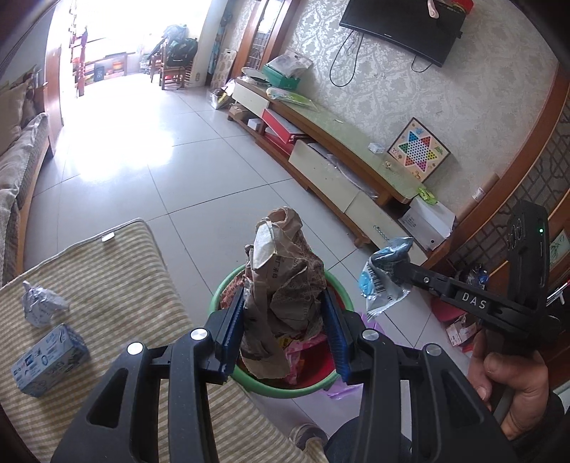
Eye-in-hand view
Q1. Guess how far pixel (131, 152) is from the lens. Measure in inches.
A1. Somewhere near 41.9 inches.

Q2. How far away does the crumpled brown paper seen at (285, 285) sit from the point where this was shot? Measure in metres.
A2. The crumpled brown paper seen at (285, 285) sits about 0.099 metres away.

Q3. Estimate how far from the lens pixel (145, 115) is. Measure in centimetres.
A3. It's 140.0 centimetres away.

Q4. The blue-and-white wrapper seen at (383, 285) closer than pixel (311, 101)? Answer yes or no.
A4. Yes.

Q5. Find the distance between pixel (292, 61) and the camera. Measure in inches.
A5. Roughly 52.1 inches.

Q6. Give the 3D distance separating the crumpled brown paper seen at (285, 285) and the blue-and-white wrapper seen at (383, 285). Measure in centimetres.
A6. Straight line: 13.6 centimetres.

